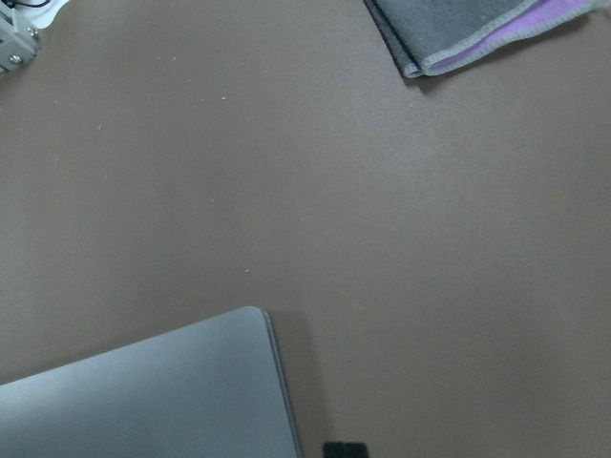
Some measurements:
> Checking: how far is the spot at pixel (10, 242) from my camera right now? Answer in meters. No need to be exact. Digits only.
0.32
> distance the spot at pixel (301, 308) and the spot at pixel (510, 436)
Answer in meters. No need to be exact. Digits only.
0.12
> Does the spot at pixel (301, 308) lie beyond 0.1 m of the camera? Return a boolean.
True
